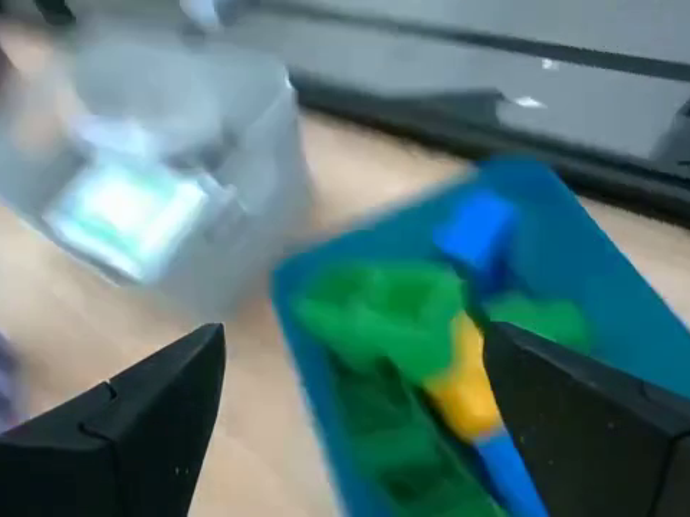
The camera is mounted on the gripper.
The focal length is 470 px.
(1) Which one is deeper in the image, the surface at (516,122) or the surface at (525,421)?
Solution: surface at (516,122)
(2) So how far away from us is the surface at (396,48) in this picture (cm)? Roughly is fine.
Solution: 37
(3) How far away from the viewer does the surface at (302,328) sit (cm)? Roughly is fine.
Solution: 19
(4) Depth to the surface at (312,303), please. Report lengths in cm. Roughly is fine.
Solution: 20
